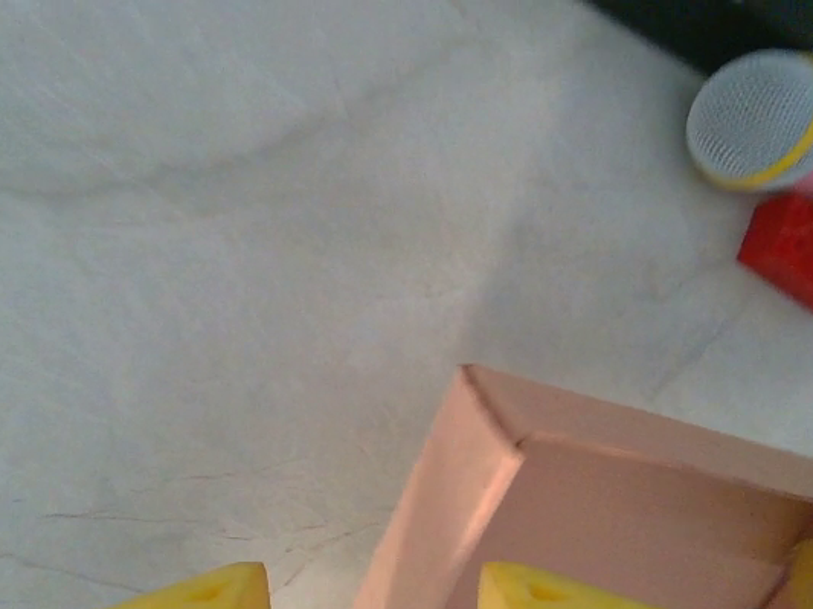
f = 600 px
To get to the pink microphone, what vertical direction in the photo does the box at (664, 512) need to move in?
up
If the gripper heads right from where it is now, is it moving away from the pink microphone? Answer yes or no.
No.
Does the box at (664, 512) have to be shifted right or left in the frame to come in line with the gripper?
left
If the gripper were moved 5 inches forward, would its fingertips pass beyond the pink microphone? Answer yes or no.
No.
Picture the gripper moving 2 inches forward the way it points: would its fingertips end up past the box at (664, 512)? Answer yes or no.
No.
